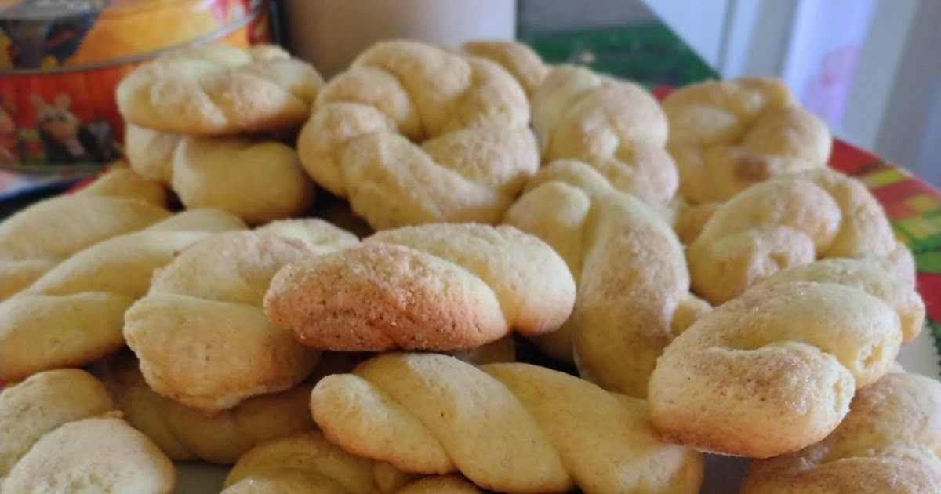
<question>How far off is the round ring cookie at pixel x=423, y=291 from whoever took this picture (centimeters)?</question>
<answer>Roughly 25.5 centimeters.</answer>
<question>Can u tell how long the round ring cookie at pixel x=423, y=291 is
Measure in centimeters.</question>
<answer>Estimated 6.8 centimeters.</answer>
